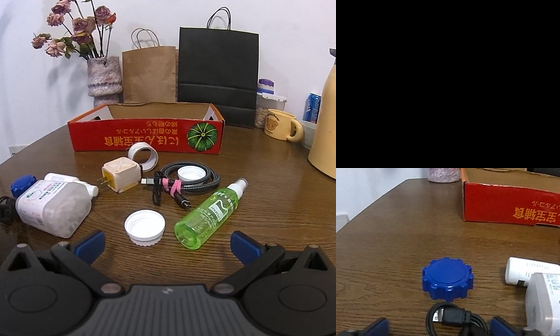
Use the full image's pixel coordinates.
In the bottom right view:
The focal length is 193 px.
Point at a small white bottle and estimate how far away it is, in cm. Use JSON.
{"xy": [526, 271], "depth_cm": 17.6}
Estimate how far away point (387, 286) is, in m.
0.202
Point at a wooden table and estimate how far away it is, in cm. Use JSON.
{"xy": [369, 260], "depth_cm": 24.2}
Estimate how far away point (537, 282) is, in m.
0.141
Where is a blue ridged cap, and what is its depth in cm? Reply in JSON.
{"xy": [446, 278], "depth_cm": 18.1}
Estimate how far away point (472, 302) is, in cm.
18.0
